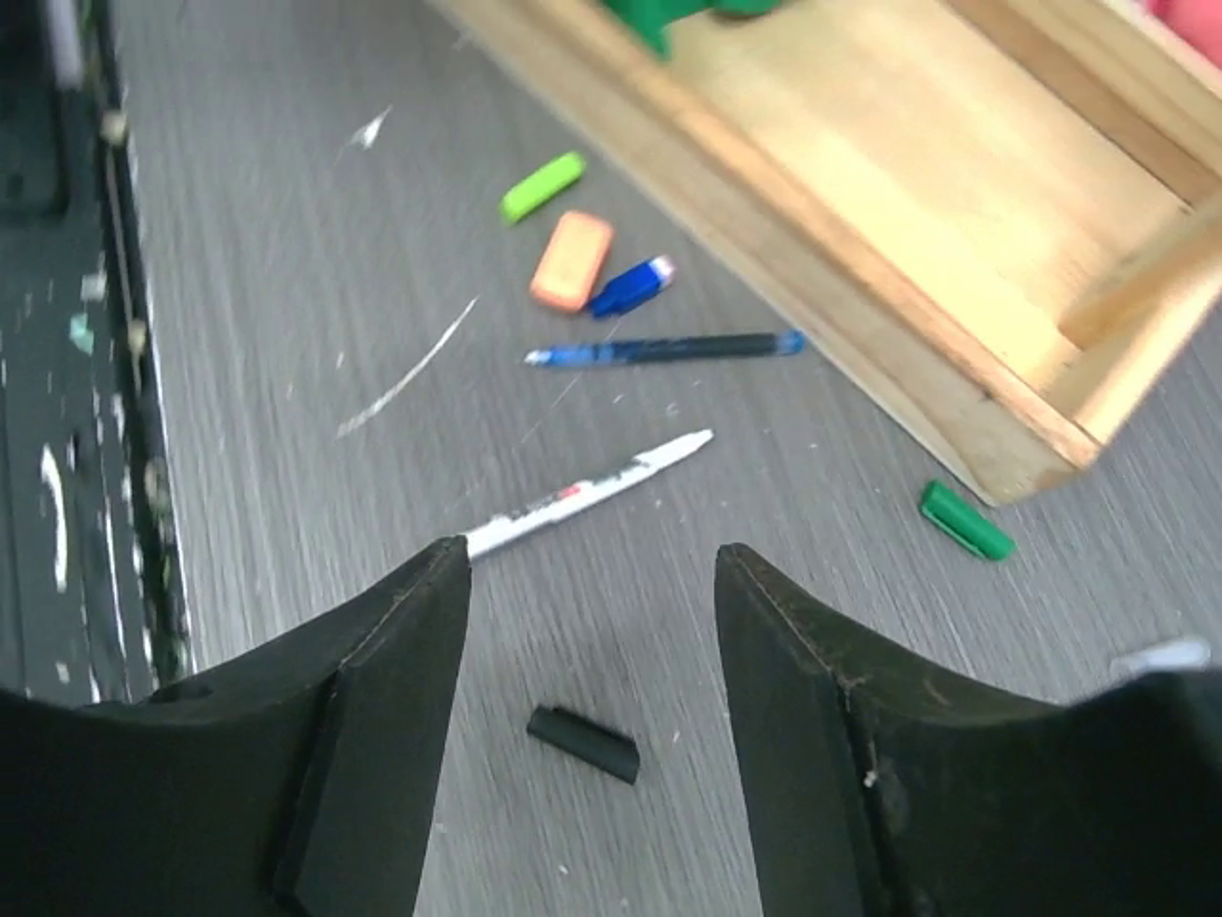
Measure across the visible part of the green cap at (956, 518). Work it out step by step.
True size: about 4.2 cm
Opposite edges: (924, 492), (1004, 556)
Size in pixels = sqrt((1004 - 924)^2 + (556 - 492)^2) = 102 px
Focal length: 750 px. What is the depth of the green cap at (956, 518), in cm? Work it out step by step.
Distance from the camera = focal length * true size / size in pixels = 750 * 4.2 / 102 = 30.9 cm
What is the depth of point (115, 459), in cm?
27.5
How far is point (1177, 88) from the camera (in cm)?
36.0
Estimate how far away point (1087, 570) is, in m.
0.319
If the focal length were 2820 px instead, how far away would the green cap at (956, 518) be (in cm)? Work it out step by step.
Distance from the camera = focal length * true size / size in pixels = 2820 * 4.2 / 102 = 116.1 cm
